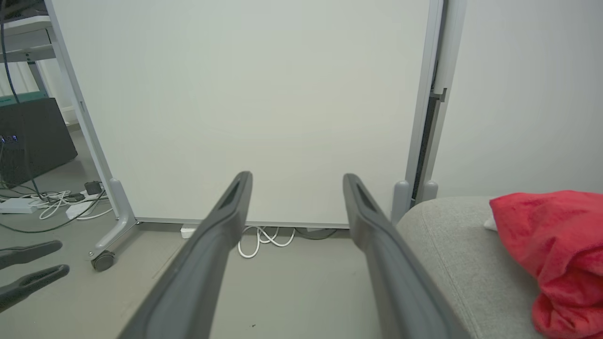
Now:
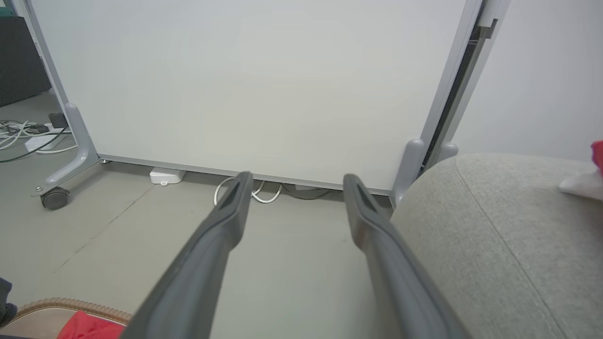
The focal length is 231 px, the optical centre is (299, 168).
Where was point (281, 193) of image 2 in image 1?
[294, 236]
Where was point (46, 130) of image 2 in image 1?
[82, 197]
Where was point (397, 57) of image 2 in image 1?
[375, 122]
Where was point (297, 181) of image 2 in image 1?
[309, 224]
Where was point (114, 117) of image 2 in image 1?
[151, 187]
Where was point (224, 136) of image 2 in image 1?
hidden
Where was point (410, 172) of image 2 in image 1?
[401, 207]
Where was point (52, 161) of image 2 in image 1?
[93, 226]
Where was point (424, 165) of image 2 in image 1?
[414, 199]
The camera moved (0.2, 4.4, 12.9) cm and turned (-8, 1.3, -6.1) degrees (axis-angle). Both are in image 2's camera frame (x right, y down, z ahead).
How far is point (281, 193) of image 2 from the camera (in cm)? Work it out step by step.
Match in image 1: (294, 236)
Lens distortion: small
Without the rotation = (294, 236) rotated by (8, -1.3, 6.1) degrees = (284, 201)
Shift in y = 201 − 193 = 8 px, too small to triangulate
Estimated depth ≈ 73.5 cm
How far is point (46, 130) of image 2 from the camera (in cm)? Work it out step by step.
Match in image 1: (82, 197)
Lens distortion: too large to triangulate
Estimated depth ≈ 94.9 cm
